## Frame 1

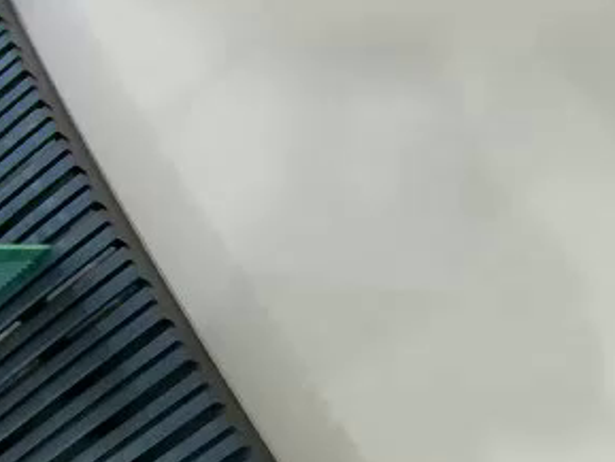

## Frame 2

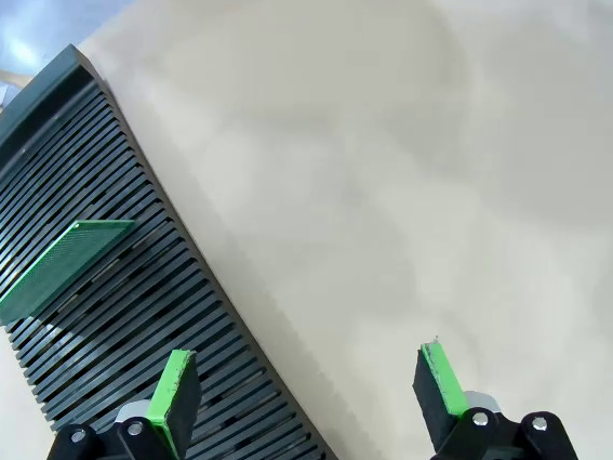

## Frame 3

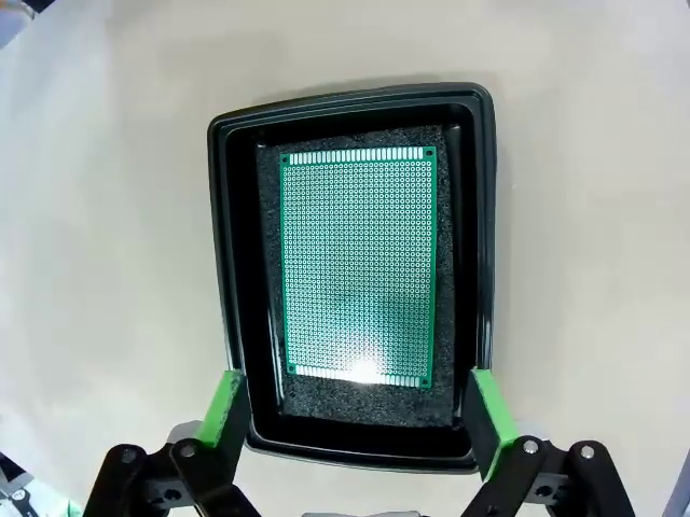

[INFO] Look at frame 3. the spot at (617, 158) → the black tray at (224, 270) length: 21.3 cm
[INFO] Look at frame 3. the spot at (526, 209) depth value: 17.8 cm
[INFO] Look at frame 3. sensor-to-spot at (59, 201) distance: 26.9 cm
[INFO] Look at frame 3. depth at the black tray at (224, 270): 19.6 cm
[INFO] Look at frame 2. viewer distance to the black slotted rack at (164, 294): 23.8 cm
